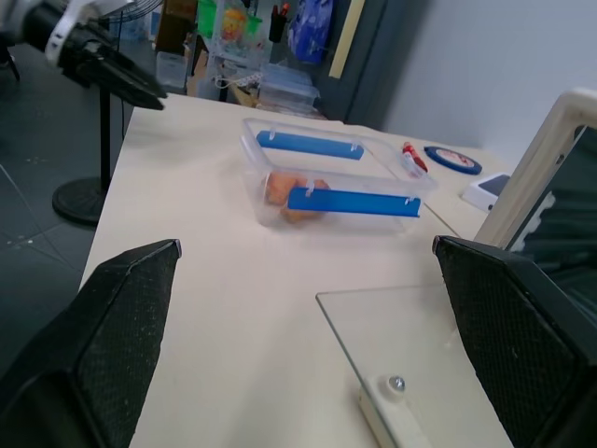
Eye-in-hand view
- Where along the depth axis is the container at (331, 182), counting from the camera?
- roughly 33.3 cm
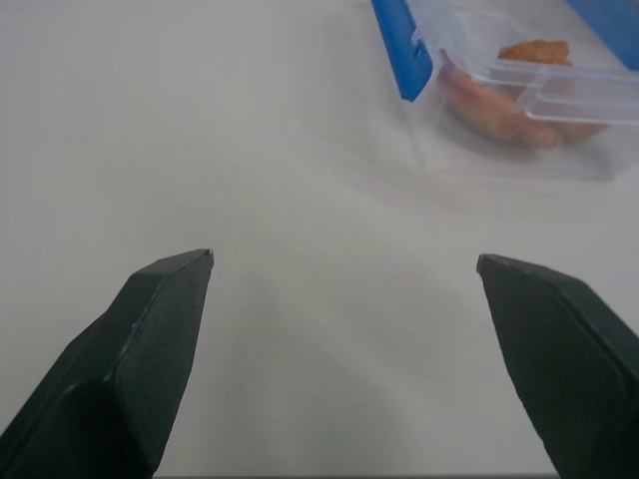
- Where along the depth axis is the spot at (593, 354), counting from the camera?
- roughly 6.1 cm
